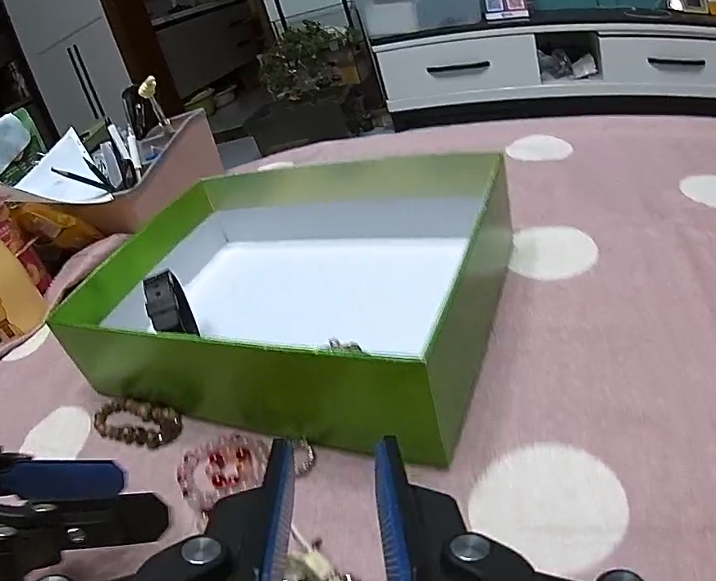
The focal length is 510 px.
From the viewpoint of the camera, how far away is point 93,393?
347mm

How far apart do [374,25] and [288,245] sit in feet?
5.266

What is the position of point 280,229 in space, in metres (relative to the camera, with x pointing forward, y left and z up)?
(0.447, 0.069, 0.055)

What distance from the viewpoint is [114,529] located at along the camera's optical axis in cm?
14.5

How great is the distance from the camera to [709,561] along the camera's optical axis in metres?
0.149

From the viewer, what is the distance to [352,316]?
34.2cm

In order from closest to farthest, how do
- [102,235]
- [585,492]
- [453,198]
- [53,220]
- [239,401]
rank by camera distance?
[585,492] < [239,401] < [453,198] < [53,220] < [102,235]

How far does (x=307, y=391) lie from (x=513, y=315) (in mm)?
147

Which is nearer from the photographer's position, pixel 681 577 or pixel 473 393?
pixel 681 577

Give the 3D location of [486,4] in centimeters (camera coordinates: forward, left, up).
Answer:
(162.9, -48.6, 107.4)

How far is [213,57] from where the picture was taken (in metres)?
3.299

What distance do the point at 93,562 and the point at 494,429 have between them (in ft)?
0.753

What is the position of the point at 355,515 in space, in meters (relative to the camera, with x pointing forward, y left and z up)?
(0.221, 0.001, -0.105)

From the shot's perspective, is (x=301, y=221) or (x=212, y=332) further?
(x=301, y=221)

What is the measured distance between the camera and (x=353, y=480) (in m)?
0.237

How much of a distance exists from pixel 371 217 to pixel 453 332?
0.669ft

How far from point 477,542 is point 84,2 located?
120.55 inches

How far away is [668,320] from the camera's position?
265 millimetres

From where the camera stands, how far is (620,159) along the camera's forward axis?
0.443 meters

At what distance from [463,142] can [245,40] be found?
147.35 inches

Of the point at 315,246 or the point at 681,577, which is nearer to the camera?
the point at 681,577

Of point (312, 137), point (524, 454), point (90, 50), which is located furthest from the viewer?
point (90, 50)

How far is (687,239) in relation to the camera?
32.1 cm
